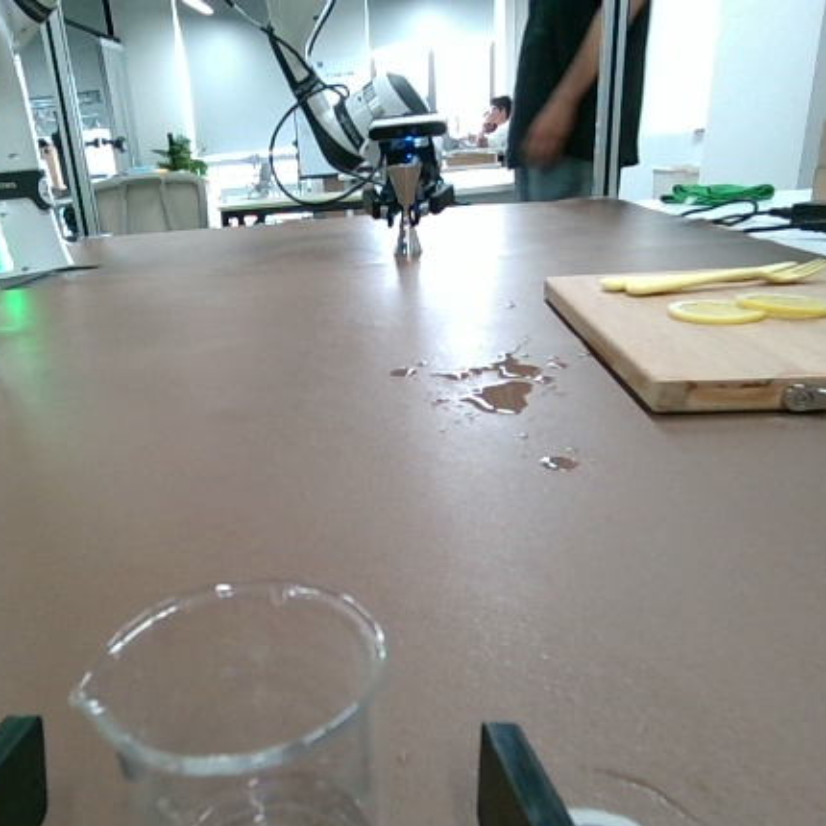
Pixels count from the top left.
Seen from the wrist camera, the wooden cutting board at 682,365 is offset from the fingertips by 20 cm right.
The remaining forward travel before the fingers are even with the cup at 229,696 is 3 cm.
Relative to the end effector, the cup at 229,696 falls on the left.
In the pointing direction, the distance still to close between the jaws and the wooden cutting board is 23 cm.
